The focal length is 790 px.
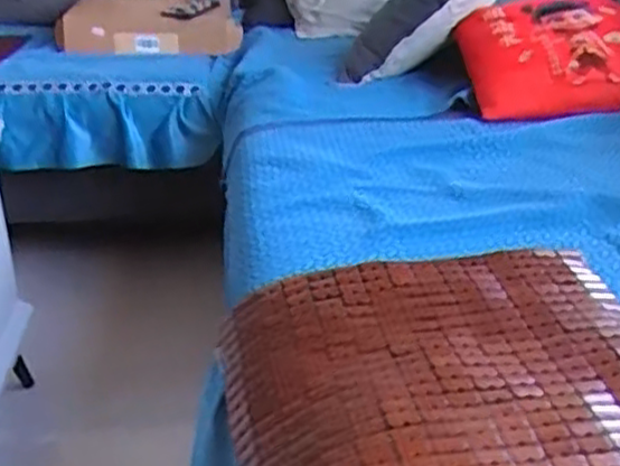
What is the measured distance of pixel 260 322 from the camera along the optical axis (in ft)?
2.75

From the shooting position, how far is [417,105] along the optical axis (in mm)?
1402

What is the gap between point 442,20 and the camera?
143.6cm

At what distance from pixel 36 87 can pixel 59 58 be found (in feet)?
0.86

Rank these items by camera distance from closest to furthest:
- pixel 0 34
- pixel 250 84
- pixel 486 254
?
pixel 486 254, pixel 250 84, pixel 0 34

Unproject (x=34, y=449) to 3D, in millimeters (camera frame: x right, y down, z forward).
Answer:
(-576, 452, 1701)

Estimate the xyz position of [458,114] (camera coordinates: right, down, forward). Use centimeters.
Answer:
(25.3, -20.2, 134.2)

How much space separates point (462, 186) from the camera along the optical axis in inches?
42.77

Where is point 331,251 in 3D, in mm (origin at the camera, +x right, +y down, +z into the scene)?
(26, 22, 935)

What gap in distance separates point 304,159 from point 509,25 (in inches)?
19.79

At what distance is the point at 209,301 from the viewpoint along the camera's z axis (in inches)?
68.41

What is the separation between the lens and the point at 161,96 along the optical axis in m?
1.64

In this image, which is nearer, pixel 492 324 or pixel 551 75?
pixel 492 324

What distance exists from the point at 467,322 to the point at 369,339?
0.10 metres

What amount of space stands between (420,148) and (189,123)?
59.9 cm

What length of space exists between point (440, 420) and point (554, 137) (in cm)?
72.0

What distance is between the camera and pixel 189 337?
1.69 meters

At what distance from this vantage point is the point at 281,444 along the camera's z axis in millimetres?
703

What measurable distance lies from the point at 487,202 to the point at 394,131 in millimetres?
307

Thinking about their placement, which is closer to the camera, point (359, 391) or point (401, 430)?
point (401, 430)

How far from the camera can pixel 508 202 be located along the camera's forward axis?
1.03 meters

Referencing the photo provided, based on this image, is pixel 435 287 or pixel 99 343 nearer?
pixel 435 287

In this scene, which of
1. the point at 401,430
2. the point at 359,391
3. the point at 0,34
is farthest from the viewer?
the point at 0,34
